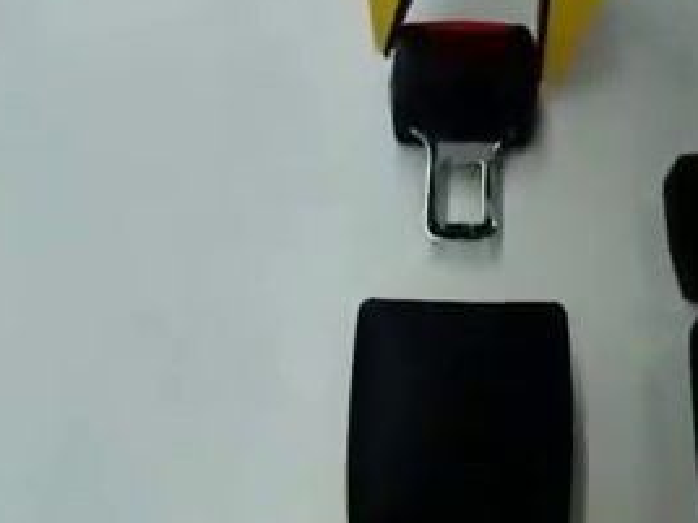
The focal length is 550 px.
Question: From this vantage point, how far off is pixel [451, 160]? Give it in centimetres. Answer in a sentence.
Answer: The depth of pixel [451, 160] is 18.6 centimetres.

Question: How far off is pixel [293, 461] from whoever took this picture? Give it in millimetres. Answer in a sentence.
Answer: The distance between the lens and pixel [293, 461] is 146 millimetres.

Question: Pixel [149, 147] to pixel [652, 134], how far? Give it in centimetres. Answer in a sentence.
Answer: As the crow flies, pixel [149, 147] to pixel [652, 134] is 20.4 centimetres.

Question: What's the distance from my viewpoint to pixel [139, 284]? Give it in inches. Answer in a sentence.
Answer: From the lens, pixel [139, 284] is about 7.3 inches away.

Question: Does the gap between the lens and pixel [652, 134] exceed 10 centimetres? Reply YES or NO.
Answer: YES

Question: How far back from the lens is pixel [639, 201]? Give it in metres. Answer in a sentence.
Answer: Pixel [639, 201] has a depth from the camera of 0.170 metres.

